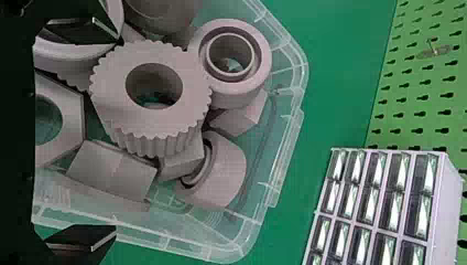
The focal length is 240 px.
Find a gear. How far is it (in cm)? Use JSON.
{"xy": [148, 69], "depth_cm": 22.9}
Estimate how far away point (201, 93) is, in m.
0.223
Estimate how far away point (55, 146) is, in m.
0.229
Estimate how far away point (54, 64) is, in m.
0.203
